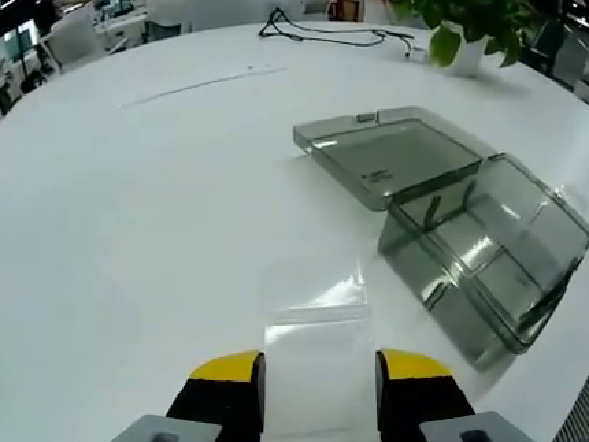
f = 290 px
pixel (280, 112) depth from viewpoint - 33.4 cm
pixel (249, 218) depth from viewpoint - 21.2 cm
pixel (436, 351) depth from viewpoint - 14.2 cm
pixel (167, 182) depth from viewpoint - 24.1 cm
